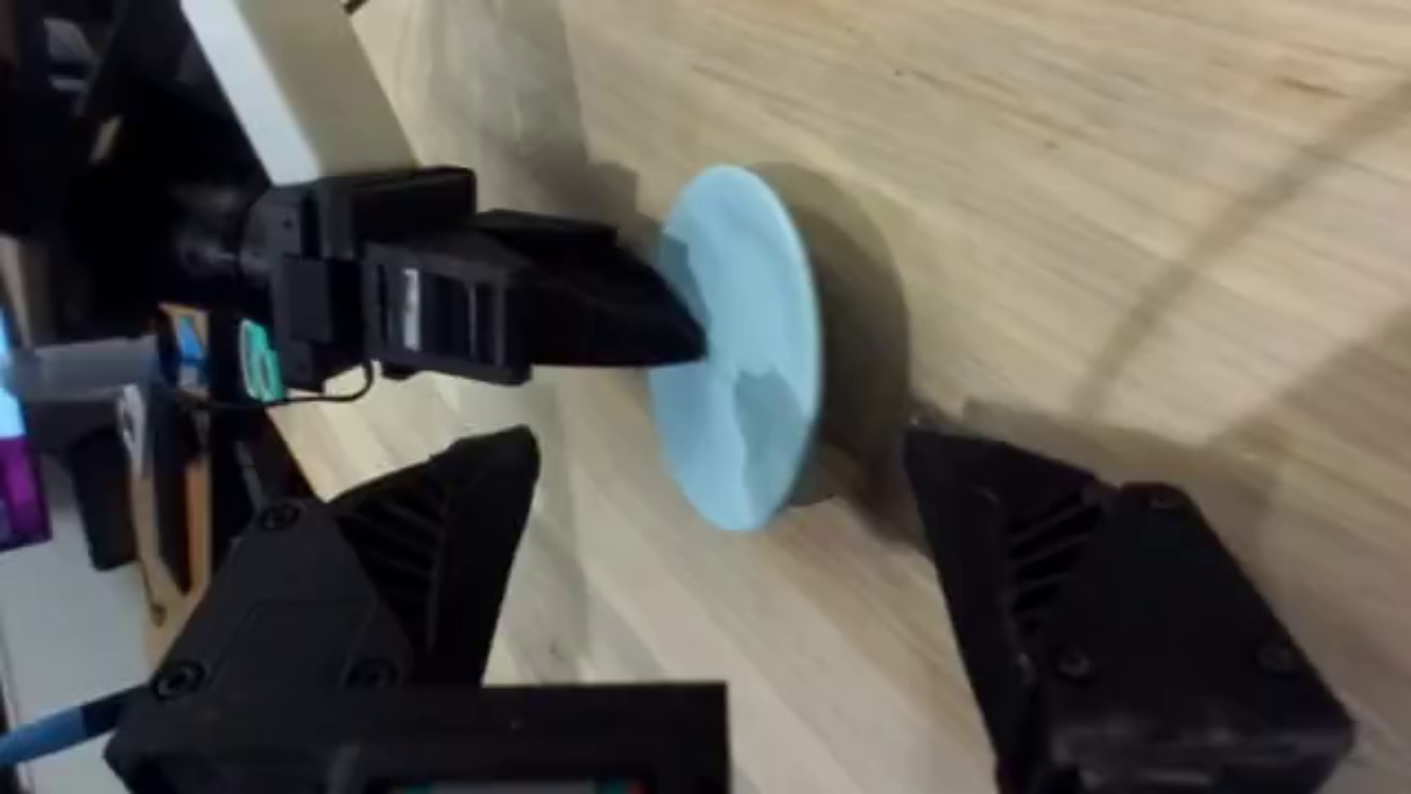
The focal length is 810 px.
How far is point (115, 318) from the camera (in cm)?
29.6
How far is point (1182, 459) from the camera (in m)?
0.183
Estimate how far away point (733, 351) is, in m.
0.259
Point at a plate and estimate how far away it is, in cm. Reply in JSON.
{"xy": [739, 331], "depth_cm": 25.5}
